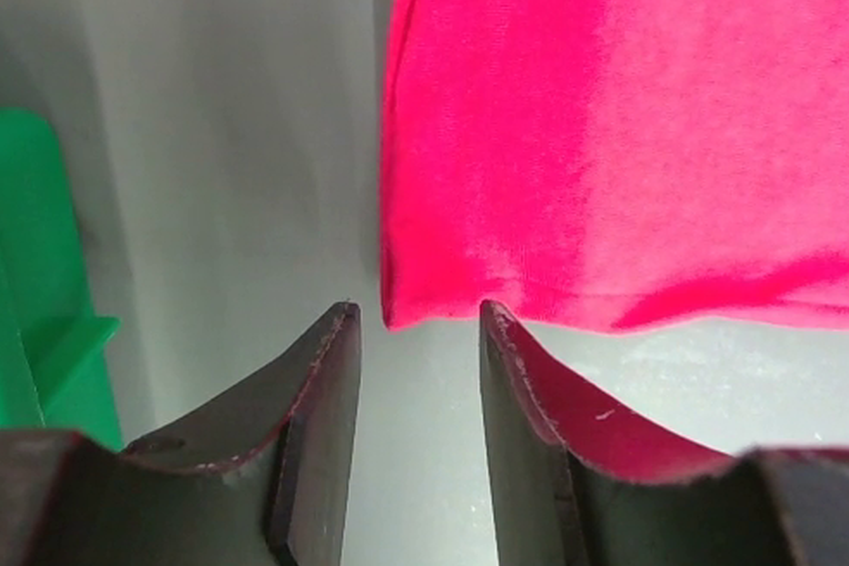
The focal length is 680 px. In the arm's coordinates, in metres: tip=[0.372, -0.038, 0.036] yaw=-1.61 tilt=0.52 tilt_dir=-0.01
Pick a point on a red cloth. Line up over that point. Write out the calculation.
Red cloth: pixel (670, 85)
Spot straight below the gripper: (418, 287)
Gap right in the picture ≈ 0.055 m
Gap up in the picture ≈ 0.048 m
Picture right, in the arm's axes = (cos(yaw), sin(yaw)) = (cos(-1.61), sin(-1.61)) = (-0.039, -0.999)
Picture up, in the arm's axes = (-sin(yaw), cos(yaw)) = (0.999, -0.039)
Move = gap right × picture right + gap up × picture up = 0.055 × (-0.039, -0.999) + 0.048 × (0.999, -0.039) = (0.046, -0.057) m
New position = tip + move = (0.372, -0.038) + (0.046, -0.057) = (0.418, -0.095) m
Distance to move = √(0.046² + (-0.057)²) = 0.073 m
Lined up to begin with (within 0.02 m)? 0.073 ≥ 0.02, so no
